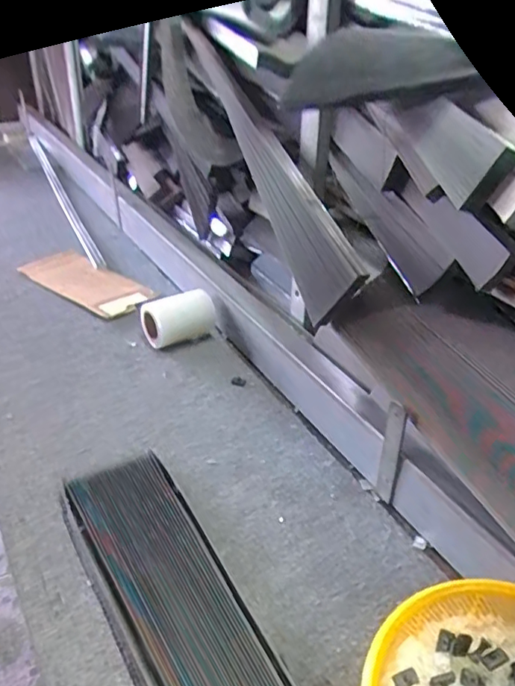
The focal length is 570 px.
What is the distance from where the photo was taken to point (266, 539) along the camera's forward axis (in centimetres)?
63.9

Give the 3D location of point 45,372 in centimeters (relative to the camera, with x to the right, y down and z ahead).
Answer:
(-33.7, 4.7, 90.8)

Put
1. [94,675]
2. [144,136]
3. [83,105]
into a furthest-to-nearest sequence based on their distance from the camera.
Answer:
[83,105]
[144,136]
[94,675]

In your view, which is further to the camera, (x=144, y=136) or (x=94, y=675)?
(x=144, y=136)

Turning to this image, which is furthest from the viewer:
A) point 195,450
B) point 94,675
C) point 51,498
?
point 195,450

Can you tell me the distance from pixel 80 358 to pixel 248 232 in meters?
0.394

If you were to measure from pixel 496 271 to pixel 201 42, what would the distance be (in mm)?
666

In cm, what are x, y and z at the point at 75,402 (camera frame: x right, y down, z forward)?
(-27.0, 8.8, 84.3)

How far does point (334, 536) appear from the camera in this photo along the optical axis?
649 millimetres

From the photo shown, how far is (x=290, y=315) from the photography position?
0.936 m

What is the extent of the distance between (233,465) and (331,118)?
0.465 m

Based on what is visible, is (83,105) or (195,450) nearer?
(195,450)

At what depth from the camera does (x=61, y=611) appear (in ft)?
1.818

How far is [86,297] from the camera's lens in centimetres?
108.2

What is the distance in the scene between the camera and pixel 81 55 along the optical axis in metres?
1.335

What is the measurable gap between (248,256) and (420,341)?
0.550 meters

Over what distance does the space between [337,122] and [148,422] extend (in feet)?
1.563

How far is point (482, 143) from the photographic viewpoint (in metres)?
0.460

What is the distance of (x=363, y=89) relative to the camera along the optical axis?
538 millimetres

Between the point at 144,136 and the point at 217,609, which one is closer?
the point at 217,609

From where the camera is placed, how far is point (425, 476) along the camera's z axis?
628mm

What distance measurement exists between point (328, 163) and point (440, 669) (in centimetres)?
59.7

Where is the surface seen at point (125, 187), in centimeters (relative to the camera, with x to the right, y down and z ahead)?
(-31.6, -37.2, 137.7)
